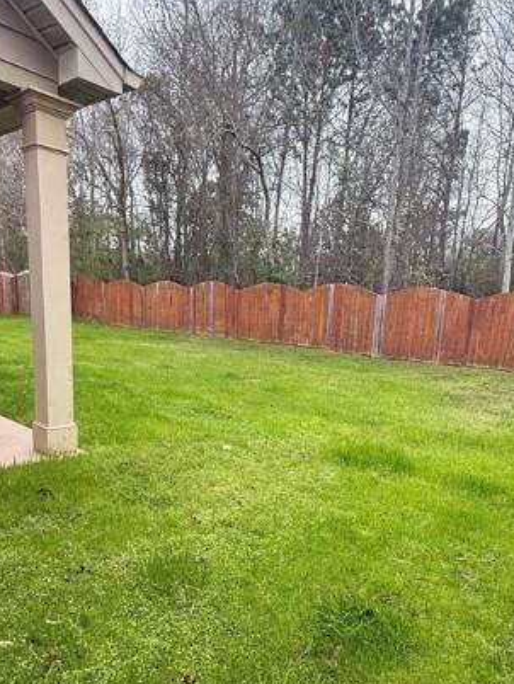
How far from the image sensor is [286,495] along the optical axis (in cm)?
361

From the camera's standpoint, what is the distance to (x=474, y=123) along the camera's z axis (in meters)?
17.4

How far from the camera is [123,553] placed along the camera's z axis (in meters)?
2.77

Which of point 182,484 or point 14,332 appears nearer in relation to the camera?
point 182,484

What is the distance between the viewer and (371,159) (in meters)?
17.5

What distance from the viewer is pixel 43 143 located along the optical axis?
419 cm

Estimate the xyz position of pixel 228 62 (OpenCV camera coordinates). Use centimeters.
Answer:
(-73, -758, 1797)

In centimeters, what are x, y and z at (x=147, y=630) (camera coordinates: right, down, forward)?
(-44, 115, 215)

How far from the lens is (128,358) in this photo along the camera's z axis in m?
9.97

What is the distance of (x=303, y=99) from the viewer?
1844 centimetres

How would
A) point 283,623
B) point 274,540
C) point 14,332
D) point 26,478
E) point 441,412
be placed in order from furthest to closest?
point 14,332 → point 441,412 → point 26,478 → point 274,540 → point 283,623

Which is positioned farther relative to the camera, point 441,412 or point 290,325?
point 290,325

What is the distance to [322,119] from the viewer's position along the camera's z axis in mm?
18321

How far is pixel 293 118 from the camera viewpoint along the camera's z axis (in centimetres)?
1856

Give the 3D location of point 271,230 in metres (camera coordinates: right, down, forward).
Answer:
(0.49, -3.32, 19.19)

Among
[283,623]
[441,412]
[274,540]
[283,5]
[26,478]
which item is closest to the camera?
[283,623]

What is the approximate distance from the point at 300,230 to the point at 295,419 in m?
14.0

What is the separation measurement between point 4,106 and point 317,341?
32.0 ft

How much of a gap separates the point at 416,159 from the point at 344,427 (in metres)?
12.4

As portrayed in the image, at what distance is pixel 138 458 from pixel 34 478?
79 centimetres

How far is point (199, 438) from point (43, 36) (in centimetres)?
295

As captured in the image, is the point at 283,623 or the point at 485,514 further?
the point at 485,514

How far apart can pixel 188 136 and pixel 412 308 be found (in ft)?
33.3
